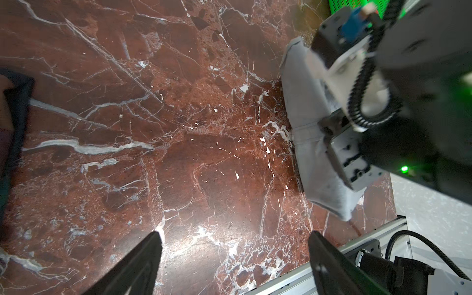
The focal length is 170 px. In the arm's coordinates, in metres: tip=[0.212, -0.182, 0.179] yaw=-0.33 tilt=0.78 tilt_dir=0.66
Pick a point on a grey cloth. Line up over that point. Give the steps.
Grey cloth: pixel (310, 102)
Going straight down, the gripper lands at: (177, 202)
Offset right in the picture ~ 0.190 m
Offset up in the picture ~ 0.148 m
Picture right, in the arm's axes = (cos(yaw), sin(yaw)) = (cos(-0.33), sin(-0.33)) = (0.946, -0.324)
Picture up, in the arm's axes = (-sin(yaw), cos(yaw)) = (0.324, 0.946)
Move = offset right * picture right + offset up * picture up = 0.190 * (0.946, -0.324) + 0.148 * (0.324, 0.946) = (0.228, 0.078) m
Goal = tip + move = (0.212, -0.182) + (0.228, 0.078) = (0.440, -0.104) m
Length of the move = sqrt(0.228**2 + 0.078**2) = 0.241 m
Already lined up (within 0.02 m)? 0.241 >= 0.02, so no
